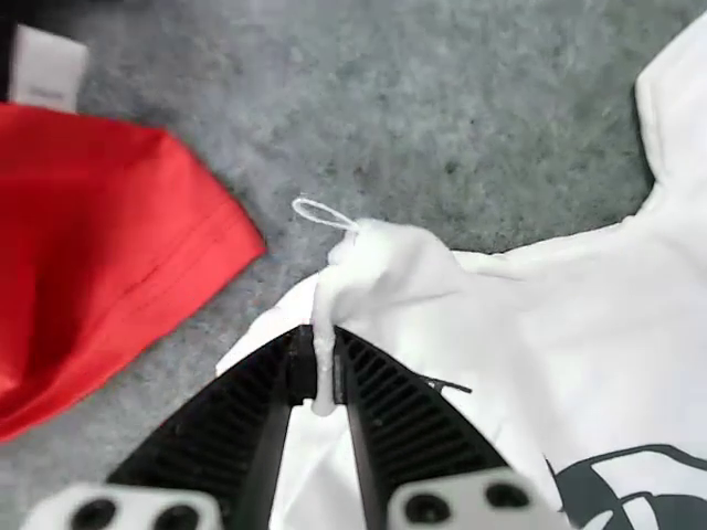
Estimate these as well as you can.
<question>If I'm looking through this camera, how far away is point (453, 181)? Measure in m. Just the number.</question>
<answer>0.139</answer>
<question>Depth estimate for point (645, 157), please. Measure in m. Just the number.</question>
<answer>0.137</answer>
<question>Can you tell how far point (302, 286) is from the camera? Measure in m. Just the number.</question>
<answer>0.145</answer>
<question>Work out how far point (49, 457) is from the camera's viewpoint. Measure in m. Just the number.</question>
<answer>0.167</answer>
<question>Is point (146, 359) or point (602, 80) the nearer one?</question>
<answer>point (602, 80)</answer>
